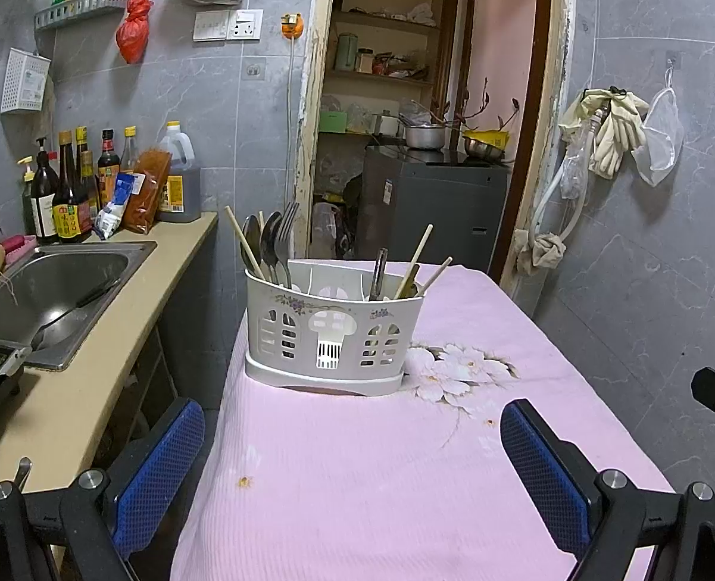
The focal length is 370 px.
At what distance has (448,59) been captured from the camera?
182.3 cm

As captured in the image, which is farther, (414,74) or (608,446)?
(414,74)

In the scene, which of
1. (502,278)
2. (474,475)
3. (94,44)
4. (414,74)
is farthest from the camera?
(414,74)

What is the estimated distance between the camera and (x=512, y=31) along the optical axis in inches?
49.76

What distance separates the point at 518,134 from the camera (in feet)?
4.409

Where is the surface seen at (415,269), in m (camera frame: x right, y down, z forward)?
(0.063, -0.023, 0.400)

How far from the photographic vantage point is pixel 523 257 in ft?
3.445

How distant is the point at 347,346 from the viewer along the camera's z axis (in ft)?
1.232

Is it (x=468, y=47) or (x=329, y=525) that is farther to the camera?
(x=468, y=47)

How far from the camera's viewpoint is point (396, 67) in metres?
1.932

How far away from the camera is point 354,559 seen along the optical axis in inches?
9.05

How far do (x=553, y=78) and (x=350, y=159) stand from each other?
4.497 ft

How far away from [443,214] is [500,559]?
132.6 centimetres

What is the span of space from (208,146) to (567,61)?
3.543ft

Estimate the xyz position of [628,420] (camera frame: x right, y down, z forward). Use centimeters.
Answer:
(72.9, 34.3, 73.9)

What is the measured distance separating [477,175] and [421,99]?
1024 mm

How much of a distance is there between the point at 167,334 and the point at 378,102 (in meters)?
1.816

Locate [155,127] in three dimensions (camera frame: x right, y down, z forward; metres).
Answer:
(-0.523, -0.426, 0.779)

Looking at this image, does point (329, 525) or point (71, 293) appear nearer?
point (329, 525)

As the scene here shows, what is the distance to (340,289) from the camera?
1.387 feet

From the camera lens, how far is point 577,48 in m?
0.798

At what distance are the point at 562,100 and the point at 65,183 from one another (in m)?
1.368

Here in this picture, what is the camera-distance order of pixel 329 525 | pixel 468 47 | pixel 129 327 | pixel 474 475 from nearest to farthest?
pixel 329 525 → pixel 474 475 → pixel 129 327 → pixel 468 47
